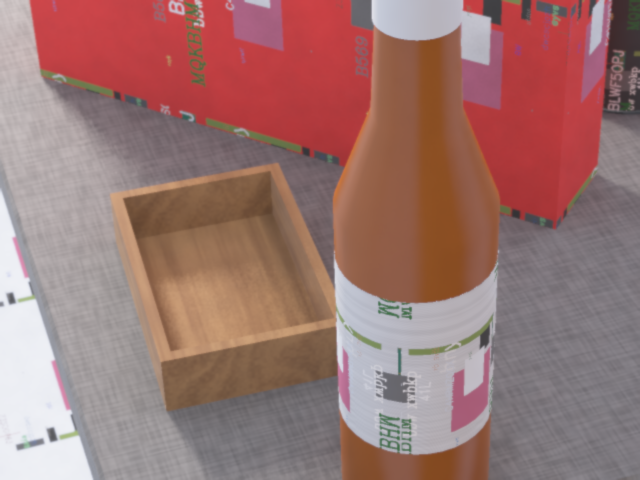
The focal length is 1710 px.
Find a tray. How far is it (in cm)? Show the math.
Pixel: (226, 285)
Edges: (134, 303), (322, 264)
Size in the image = sqrt((322 - 134)^2 + (303 - 264)^2) = 192 px
Physical size: about 8.6 cm
Depth = focal length * physical size / size in the image = 1710 * 8.6 / 192 = 76.6 cm
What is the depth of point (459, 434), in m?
0.65
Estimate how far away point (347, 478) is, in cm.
68.5
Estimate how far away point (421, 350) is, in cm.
61.9
